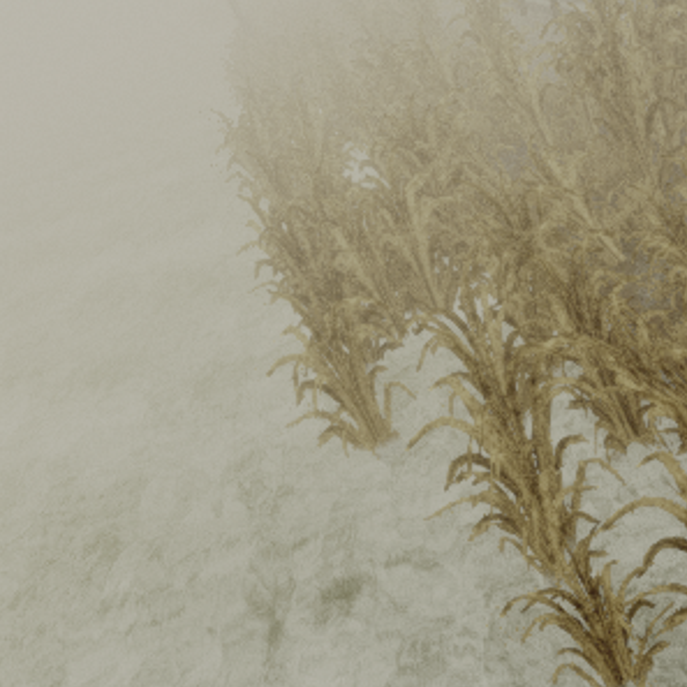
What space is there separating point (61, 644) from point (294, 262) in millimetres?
4099

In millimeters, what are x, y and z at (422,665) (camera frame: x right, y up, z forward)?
(468, -1998, 4901)

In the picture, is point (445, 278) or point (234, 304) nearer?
point (445, 278)

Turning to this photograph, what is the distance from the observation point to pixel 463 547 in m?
5.52

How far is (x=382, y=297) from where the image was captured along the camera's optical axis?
24.5 ft

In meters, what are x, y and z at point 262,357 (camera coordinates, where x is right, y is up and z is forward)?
(-1.02, -0.14, 9.01)

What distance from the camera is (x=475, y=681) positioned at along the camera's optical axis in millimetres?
4680

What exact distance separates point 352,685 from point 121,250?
1208 cm

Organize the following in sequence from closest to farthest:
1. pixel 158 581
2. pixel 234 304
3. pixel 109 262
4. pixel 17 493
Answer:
pixel 158 581
pixel 17 493
pixel 234 304
pixel 109 262

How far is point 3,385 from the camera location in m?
11.7

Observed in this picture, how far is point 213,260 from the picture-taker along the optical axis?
1250 cm

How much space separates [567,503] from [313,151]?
6.12 meters

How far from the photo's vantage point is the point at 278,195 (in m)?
9.84

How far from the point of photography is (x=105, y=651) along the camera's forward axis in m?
6.05

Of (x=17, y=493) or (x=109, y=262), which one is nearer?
(x=17, y=493)

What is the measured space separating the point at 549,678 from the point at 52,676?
3922 mm

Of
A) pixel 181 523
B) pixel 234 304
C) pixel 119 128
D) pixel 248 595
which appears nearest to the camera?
pixel 248 595

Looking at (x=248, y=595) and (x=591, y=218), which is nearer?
(x=248, y=595)

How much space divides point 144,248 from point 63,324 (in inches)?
103

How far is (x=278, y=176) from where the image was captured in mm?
9872

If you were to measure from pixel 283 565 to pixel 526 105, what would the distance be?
5982 millimetres
